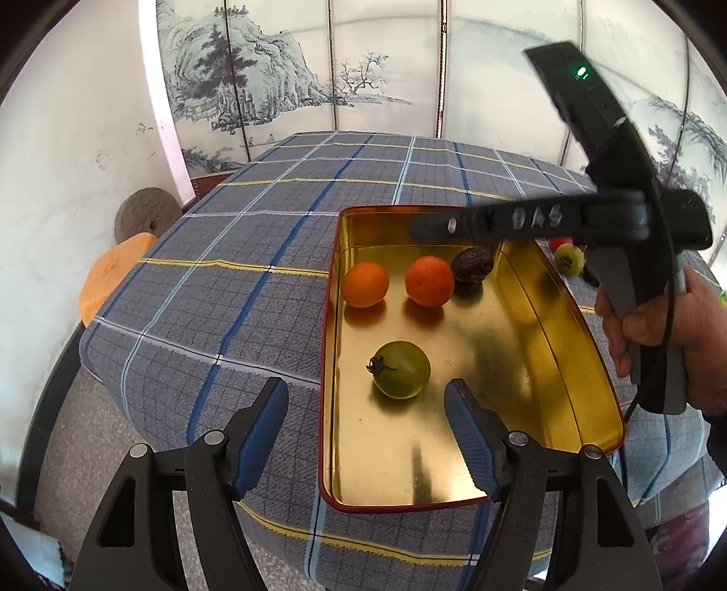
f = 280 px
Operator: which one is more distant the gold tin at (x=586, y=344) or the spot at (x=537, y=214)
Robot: the gold tin at (x=586, y=344)
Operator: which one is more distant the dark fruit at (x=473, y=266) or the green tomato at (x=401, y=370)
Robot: the dark fruit
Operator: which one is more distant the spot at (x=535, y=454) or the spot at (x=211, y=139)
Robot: the spot at (x=211, y=139)
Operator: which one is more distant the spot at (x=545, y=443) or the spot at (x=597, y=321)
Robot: the spot at (x=597, y=321)
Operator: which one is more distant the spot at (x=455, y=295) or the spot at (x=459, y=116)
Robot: the spot at (x=459, y=116)
